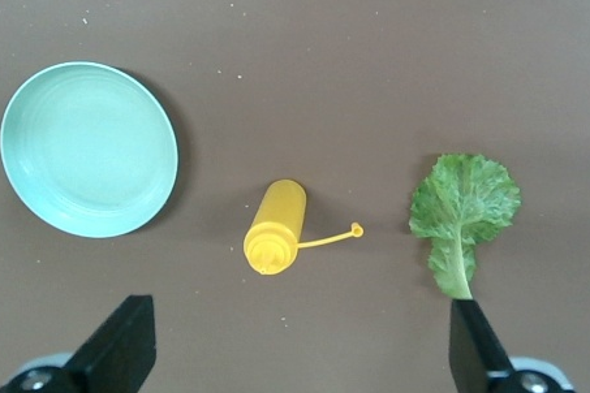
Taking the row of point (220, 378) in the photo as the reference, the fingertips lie above it.
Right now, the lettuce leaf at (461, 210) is 42.1 cm from the gripper tips.
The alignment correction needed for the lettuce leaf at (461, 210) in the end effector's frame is 14.9 cm to the right and 7.7 cm down.
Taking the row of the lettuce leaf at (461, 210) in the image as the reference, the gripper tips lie below it.
